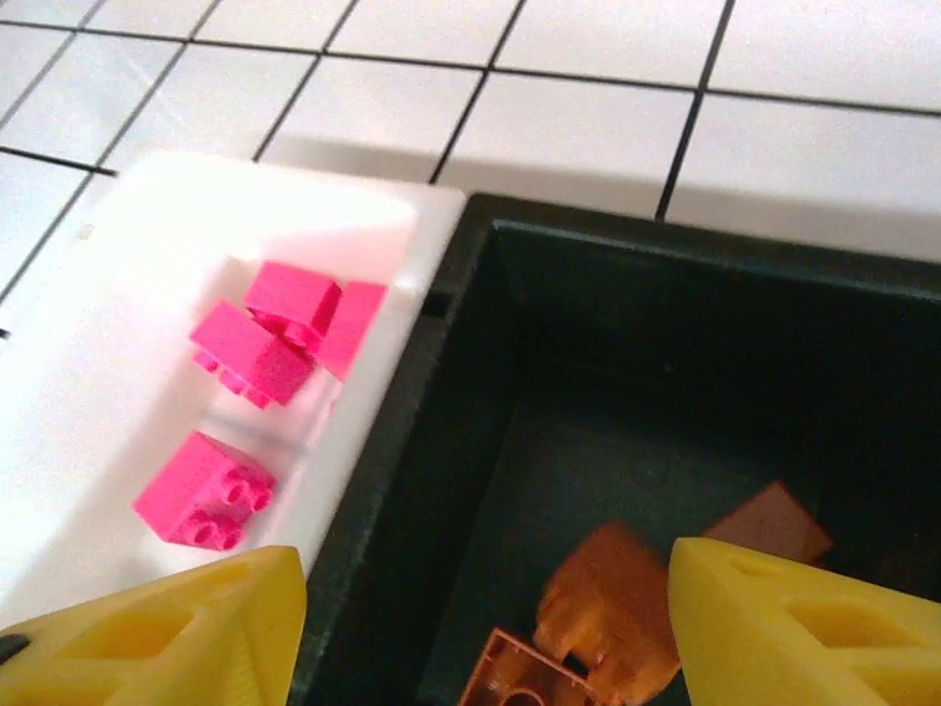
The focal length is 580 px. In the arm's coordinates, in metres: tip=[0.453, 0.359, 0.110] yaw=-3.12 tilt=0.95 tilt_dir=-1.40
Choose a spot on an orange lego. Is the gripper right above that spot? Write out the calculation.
Orange lego: pixel (603, 606)
Spot straight below the gripper: (534, 604)
Gap right in the picture ≈ 0.017 m
Gap up in the picture ≈ -0.001 m
Picture right, in the arm's axes = (cos(yaw), sin(yaw)) = (cos(-3.12), sin(-3.12)) = (-1.000, -0.022)
Picture up, in the arm's axes = (-sin(yaw), cos(yaw)) = (0.022, -1.000)
Move = gap right * picture right + gap up * picture up = 0.017 * (-1.000, -0.022) + (-0.001) * (0.022, -1.000) = (-0.017, 0.001) m
Goal = tip + move = (0.453, 0.359) + (-0.017, 0.001) = (0.436, 0.360) m
Distance to move = sqrt((-0.017)^2 + 0.001^2) = 0.017 m
Lined up (within 0.02 m)? 0.017 < 0.02, so yes
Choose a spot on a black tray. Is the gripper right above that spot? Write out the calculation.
Black tray: pixel (603, 368)
Spot straight below the gripper: (534, 604)
Gap right in the picture ≈ 0.025 m
Gap up in the picture ≈ 0.074 m
Picture right, in the arm's axes = (cos(yaw), sin(yaw)) = (cos(-3.12), sin(-3.12)) = (-1.000, -0.022)
Picture up, in the arm's axes = (-sin(yaw), cos(yaw)) = (0.022, -1.000)
Move = gap right * picture right + gap up * picture up = 0.025 * (-1.000, -0.022) + 0.074 * (0.022, -1.000) = (-0.023, -0.075) m
Goal = tip + move = (0.453, 0.359) + (-0.023, -0.075) = (0.430, 0.284) m
Distance to move = sqrt((-0.023)^2 + (-0.075)^2) = 0.078 m
Lined up (within 0.02 m)? 0.078 >= 0.02, so no
